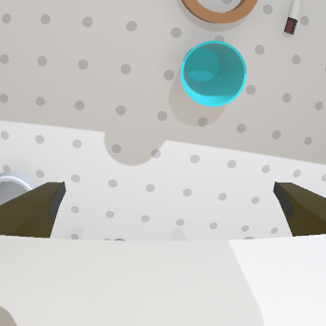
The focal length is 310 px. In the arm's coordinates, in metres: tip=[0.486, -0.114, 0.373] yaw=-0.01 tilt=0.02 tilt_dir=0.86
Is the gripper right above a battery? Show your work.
Battery: pixel (293, 16)
Spot straight below the gripper: (156, 77)
Gap right in the picture ≈ 0.184 m
Gap up in the picture ≈ 0.097 m
Picture right, in the arm's axes = (cos(yaw), sin(yaw)) = (cos(-0.01), sin(-0.01)) = (1.000, -0.010)
Picture up, in the arm's axes = (-sin(yaw), cos(yaw)) = (0.010, 1.000)
Move = gap right × picture right + gap up × picture up = 0.184 × (1.000, -0.010) + 0.097 × (0.010, 1.000) = (0.185, 0.095) m
New position = tip + move = (0.486, -0.114) + (0.185, 0.095) = (0.671, -0.019) m
Distance to move = √(0.185² + 0.095²) = 0.208 m
Lined up (within 0.02 m)? 0.208 ≥ 0.02, so no
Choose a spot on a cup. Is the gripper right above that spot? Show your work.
Cup: pixel (213, 73)
Spot straight below the gripper: (156, 77)
Gap right in the picture ≈ 0.077 m
Gap up in the picture ≈ 0.007 m
Picture right, in the arm's axes = (cos(yaw), sin(yaw)) = (cos(-0.01), sin(-0.01)) = (1.000, -0.010)
Picture up, in the arm's axes = (-sin(yaw), cos(yaw)) = (0.010, 1.000)
Move = gap right × picture right + gap up × picture up = 0.077 × (1.000, -0.010) + 0.007 × (0.010, 1.000) = (0.077, 0.006) m
New position = tip + move = (0.486, -0.114) + (0.077, 0.006) = (0.563, -0.108) m
Distance to move = √(0.077² + 0.006²) = 0.077 m
Lined up (within 0.02 m)? 0.077 ≥ 0.02, so no
